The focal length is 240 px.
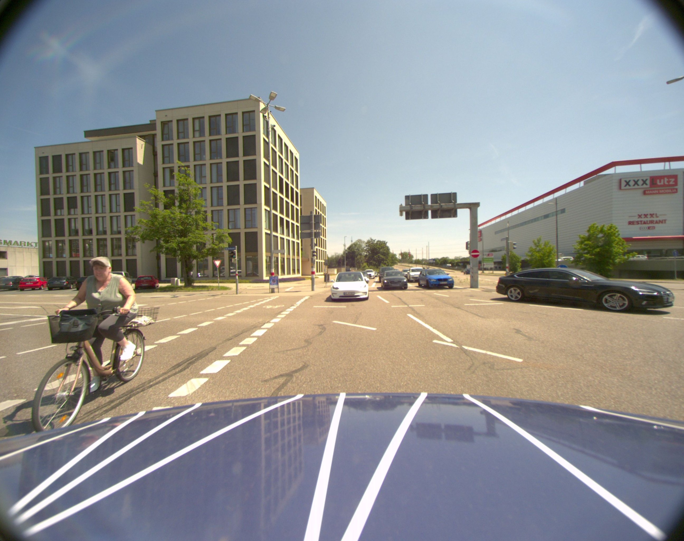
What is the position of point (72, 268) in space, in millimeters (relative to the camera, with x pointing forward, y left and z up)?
(40275, 45323, 780)

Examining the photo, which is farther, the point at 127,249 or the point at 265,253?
the point at 127,249

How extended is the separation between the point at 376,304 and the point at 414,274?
15.8m

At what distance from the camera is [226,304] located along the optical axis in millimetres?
12987

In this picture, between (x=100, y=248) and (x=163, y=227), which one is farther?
(x=100, y=248)

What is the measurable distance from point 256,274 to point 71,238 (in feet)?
108

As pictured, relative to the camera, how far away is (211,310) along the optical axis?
424 inches

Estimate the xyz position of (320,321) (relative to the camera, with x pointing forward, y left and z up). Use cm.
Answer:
(767, 73, -155)

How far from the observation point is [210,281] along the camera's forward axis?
3266cm

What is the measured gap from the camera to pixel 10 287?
26.9 metres

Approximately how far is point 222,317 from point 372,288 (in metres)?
14.0

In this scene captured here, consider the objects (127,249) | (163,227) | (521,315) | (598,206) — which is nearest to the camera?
(521,315)

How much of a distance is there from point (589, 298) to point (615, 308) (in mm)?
615

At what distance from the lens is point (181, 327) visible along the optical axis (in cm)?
739

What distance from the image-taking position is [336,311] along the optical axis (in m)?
9.50

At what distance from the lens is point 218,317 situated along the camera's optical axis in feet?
29.7

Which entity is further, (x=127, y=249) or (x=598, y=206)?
(x=598, y=206)

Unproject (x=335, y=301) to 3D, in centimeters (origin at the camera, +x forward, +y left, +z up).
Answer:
(1176, 38, -140)

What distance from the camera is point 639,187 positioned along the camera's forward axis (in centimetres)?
6525

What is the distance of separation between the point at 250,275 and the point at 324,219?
42.4m

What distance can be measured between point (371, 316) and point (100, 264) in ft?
169

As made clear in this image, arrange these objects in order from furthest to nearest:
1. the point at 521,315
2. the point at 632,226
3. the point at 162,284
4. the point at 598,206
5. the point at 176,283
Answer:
1. the point at 598,206
2. the point at 632,226
3. the point at 162,284
4. the point at 176,283
5. the point at 521,315

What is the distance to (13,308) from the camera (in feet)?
41.8
